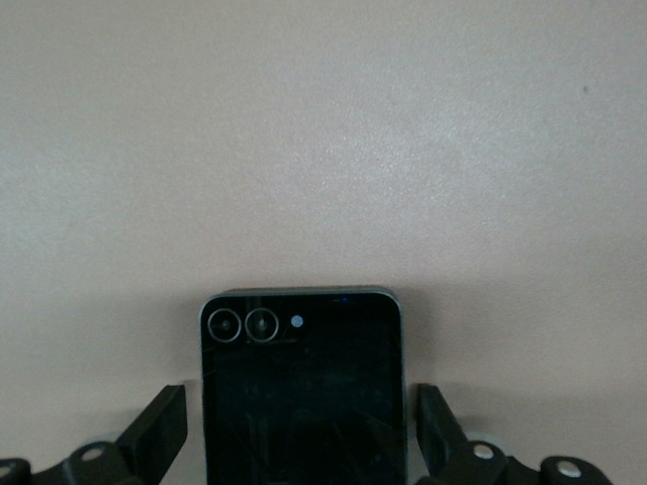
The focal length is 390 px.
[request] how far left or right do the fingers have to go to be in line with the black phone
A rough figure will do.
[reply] Close to 3 mm to the right.
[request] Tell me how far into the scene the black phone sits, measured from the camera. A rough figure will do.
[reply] 133 mm.
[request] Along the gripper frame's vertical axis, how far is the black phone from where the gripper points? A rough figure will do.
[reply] Around 19 mm up, I think.
